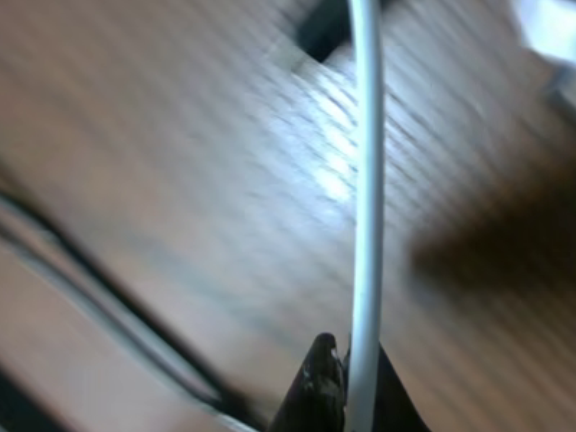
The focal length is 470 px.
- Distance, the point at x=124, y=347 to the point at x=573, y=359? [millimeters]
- ~160 mm
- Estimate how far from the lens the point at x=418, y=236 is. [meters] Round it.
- ~0.10 m
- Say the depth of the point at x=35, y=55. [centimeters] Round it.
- ~13 cm
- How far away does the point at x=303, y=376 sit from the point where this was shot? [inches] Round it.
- ~3 in
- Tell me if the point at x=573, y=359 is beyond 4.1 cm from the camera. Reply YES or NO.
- YES
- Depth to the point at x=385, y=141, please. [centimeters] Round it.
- ~9 cm
